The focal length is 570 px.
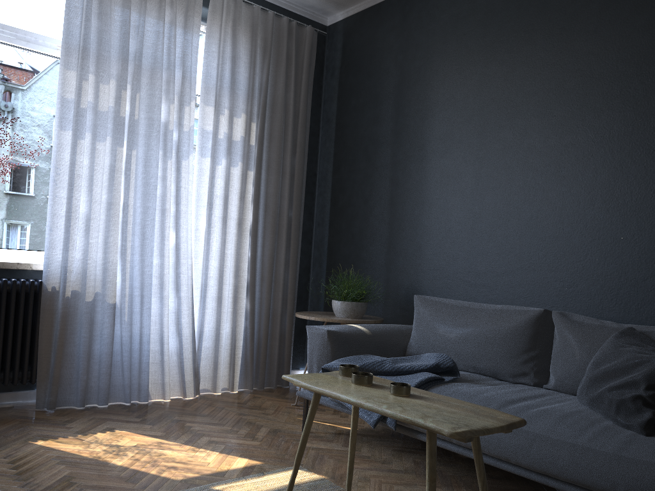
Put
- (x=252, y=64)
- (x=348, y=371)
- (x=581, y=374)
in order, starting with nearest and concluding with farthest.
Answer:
(x=348, y=371), (x=581, y=374), (x=252, y=64)

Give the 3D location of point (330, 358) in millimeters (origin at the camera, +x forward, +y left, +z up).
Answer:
(3095, -16, -567)

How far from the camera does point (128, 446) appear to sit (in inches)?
108

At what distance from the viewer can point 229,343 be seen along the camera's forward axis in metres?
4.03

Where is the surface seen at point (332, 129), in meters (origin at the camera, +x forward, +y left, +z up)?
(4.61, -0.04, 1.02)

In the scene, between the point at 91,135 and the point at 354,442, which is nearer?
the point at 354,442

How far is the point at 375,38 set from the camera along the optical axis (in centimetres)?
428

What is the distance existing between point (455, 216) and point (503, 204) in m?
0.35

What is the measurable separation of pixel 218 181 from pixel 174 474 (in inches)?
81.1

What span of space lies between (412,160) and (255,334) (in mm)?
1682

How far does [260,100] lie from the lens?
4142 millimetres

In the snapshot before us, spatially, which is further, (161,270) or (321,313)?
(321,313)

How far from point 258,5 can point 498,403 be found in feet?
10.6

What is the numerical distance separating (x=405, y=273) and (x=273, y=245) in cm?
100

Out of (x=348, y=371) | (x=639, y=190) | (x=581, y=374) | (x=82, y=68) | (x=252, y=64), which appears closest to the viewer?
(x=348, y=371)

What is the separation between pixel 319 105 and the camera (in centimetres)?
472

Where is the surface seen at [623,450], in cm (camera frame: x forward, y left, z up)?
(189, -99, -65)

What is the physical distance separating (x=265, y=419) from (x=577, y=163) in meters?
2.27

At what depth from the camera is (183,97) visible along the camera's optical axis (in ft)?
12.2

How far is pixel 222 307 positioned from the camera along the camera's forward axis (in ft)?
12.9

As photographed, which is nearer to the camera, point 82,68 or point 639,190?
point 639,190

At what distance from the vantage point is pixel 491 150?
3.42 meters

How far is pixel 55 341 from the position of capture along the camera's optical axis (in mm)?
3268
